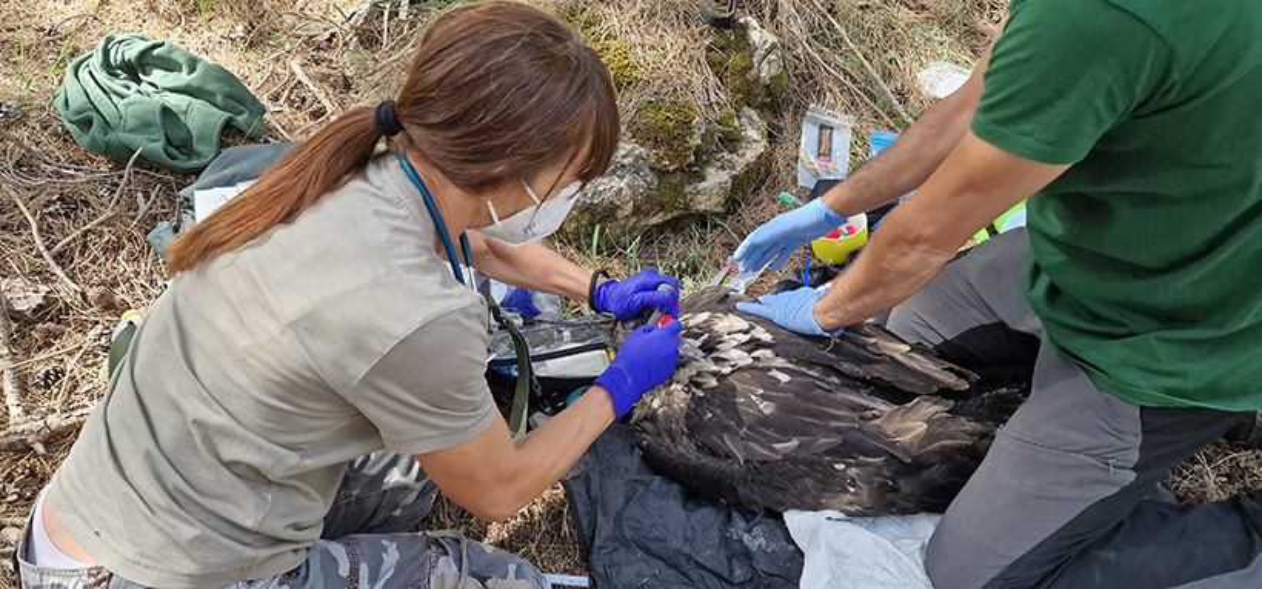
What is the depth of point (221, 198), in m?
2.840
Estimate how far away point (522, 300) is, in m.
2.951
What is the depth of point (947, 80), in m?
4.434
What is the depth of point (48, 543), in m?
1.642
